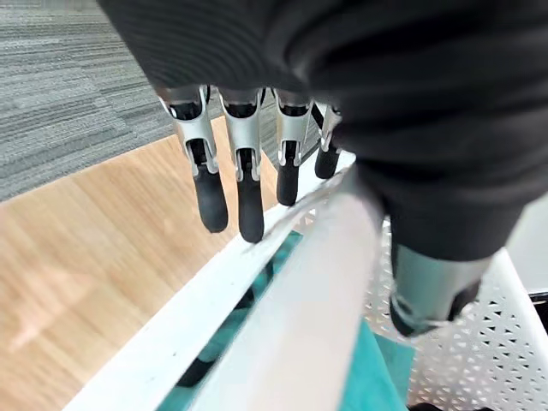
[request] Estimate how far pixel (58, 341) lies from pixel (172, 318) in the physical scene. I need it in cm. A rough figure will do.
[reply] 7 cm
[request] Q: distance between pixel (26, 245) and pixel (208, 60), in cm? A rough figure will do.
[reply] 17 cm
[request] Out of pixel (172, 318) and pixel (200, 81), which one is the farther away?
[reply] Pixel (172, 318)
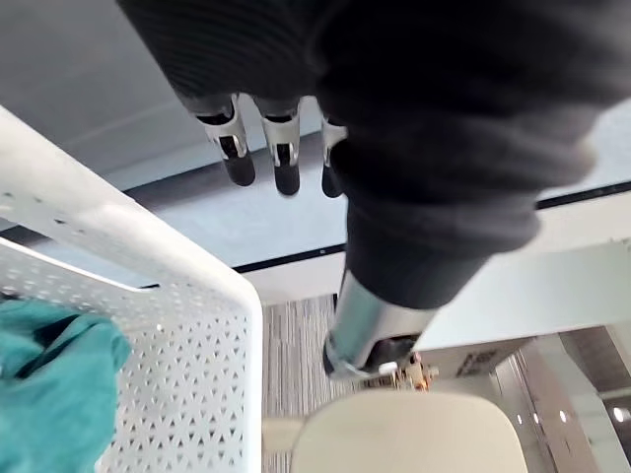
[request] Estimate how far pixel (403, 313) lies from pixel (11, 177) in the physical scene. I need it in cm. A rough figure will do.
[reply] 11 cm
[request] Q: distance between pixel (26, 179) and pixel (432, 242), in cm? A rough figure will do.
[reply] 11 cm
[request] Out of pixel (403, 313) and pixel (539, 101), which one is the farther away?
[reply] Pixel (403, 313)
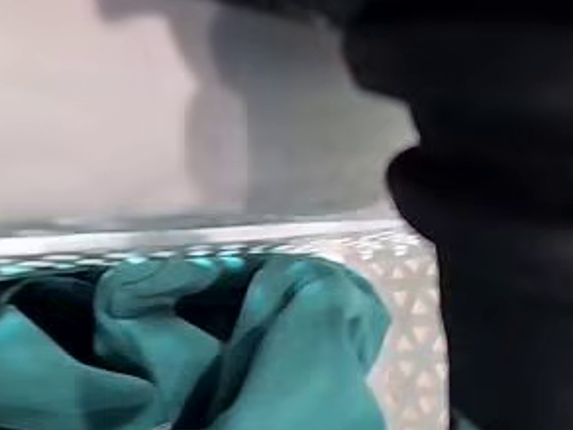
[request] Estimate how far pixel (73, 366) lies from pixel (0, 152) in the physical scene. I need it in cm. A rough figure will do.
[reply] 6 cm
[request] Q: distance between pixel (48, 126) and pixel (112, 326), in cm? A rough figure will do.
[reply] 7 cm
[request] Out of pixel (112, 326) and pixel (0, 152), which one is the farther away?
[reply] Pixel (112, 326)
